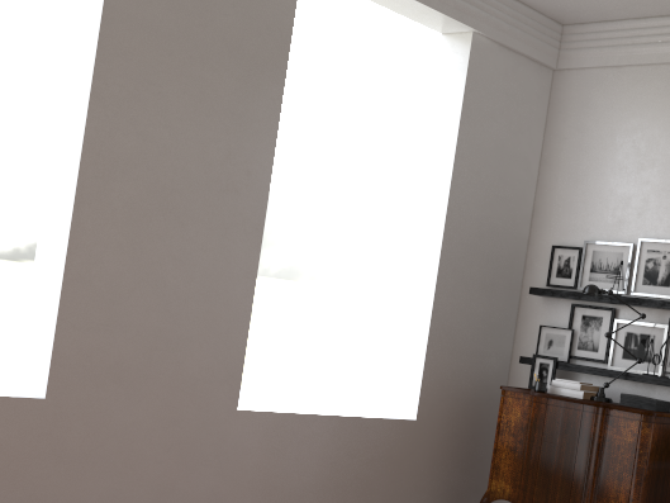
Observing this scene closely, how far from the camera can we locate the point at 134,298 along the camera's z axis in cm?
617

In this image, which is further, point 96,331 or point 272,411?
point 272,411

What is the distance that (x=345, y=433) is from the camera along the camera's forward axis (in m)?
7.36

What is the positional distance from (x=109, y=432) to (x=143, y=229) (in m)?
1.11

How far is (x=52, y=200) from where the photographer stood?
6032mm

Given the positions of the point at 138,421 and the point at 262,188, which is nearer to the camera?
the point at 138,421

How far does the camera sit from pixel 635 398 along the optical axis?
736cm

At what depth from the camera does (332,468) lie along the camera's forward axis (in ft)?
23.9

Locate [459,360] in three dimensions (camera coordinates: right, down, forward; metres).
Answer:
(0.91, 0.80, 8.14)

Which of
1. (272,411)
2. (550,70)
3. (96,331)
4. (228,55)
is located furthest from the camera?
(550,70)

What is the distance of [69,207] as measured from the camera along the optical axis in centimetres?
591

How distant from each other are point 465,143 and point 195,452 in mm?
3010

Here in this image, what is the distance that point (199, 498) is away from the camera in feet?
21.5

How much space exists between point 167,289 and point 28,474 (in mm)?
1245

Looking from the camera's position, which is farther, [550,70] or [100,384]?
[550,70]

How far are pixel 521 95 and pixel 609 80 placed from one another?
662 mm

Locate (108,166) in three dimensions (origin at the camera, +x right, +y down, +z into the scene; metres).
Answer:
(-1.18, -0.44, 6.01)

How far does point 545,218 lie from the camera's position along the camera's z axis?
856cm

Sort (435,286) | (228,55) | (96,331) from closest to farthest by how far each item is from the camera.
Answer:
(96,331) → (228,55) → (435,286)

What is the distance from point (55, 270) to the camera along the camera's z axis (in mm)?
5920

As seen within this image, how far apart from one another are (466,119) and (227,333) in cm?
254

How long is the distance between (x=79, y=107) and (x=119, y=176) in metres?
0.41

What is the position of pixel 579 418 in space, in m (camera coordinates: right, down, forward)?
(1.61, 1.10, 7.26)
